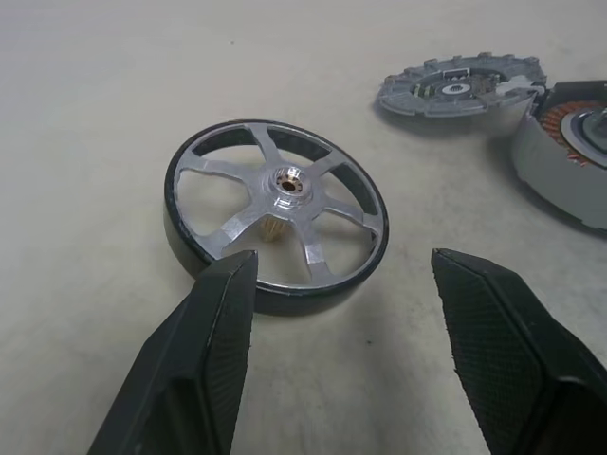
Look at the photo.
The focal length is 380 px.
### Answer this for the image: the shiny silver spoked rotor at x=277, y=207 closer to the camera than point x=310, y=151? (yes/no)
Yes

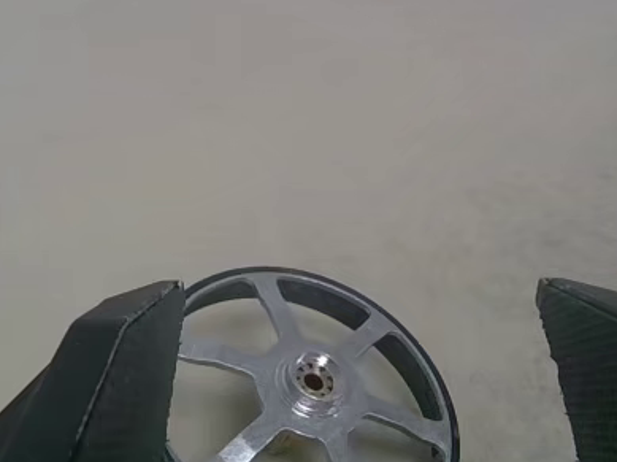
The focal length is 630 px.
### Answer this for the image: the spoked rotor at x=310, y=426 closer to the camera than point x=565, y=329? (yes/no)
No

